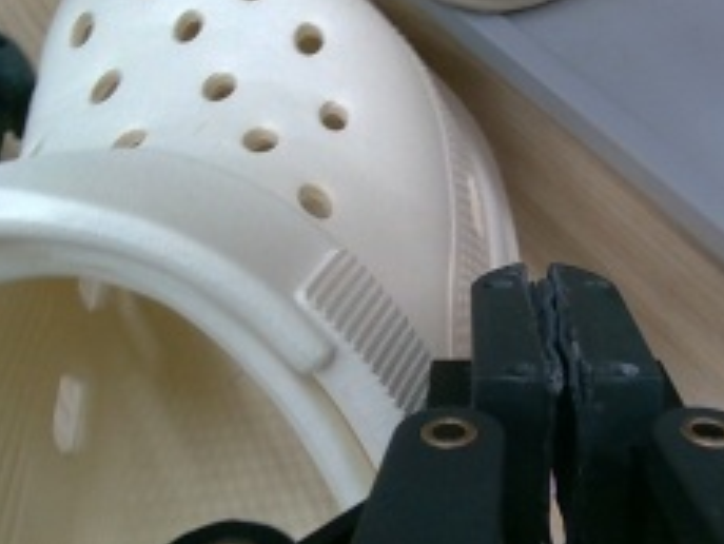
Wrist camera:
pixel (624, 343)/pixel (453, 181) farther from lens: pixel (453, 181)
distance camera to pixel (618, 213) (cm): 17.7
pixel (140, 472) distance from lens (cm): 18.5
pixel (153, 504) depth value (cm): 18.1
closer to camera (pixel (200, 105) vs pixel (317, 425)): pixel (317, 425)
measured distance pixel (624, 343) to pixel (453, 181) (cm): 7.2
